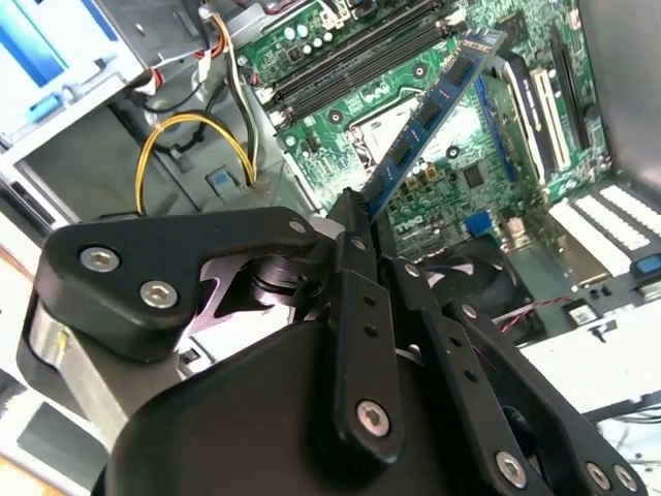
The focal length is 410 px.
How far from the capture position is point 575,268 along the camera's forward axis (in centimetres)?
30.3

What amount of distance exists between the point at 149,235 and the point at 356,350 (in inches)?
1.93

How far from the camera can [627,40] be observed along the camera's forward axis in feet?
0.87

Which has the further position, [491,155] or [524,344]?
[491,155]

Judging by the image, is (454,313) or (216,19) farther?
(216,19)

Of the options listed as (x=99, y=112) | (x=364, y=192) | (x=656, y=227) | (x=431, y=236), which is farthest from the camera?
(x=431, y=236)

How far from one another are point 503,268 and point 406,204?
0.368 feet

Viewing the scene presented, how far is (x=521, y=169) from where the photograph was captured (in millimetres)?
315

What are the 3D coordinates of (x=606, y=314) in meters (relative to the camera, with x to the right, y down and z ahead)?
(0.171, 0.043, 0.249)

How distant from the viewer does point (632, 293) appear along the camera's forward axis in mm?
256

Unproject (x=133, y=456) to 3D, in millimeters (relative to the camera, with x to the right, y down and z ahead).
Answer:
(-25, 27, 52)

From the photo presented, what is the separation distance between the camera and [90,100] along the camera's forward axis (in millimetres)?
190

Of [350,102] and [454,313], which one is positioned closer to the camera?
[454,313]

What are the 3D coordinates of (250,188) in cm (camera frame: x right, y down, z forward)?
(-6.7, -4.7, 34.7)

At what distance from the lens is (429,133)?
150mm

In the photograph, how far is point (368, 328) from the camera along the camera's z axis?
8.7cm

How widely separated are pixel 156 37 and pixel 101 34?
1.63 inches

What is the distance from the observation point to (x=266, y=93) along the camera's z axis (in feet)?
1.05

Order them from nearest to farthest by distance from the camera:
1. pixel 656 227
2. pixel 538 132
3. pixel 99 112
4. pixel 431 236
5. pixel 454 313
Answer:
pixel 454 313 → pixel 538 132 → pixel 656 227 → pixel 99 112 → pixel 431 236

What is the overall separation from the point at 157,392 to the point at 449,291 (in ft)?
0.87

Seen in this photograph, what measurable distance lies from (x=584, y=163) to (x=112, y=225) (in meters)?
0.39

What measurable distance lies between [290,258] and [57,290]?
5.7cm

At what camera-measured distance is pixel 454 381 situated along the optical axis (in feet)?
0.27
